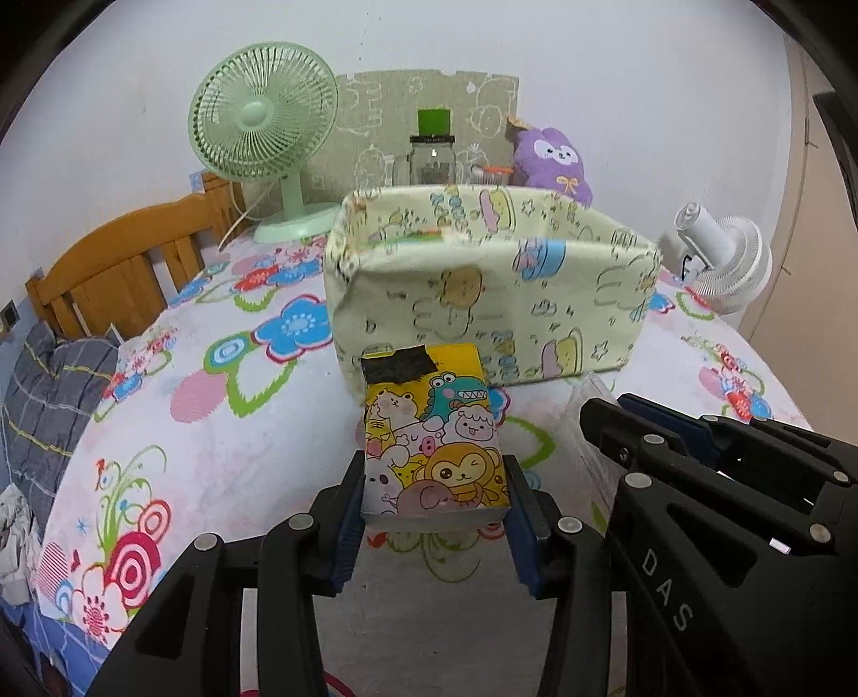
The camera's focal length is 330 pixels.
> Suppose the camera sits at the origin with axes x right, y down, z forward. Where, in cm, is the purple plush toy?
[20.2, -37.8, 47.0]
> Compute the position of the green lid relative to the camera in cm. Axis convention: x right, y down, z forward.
[0.1, -38.7, 39.7]
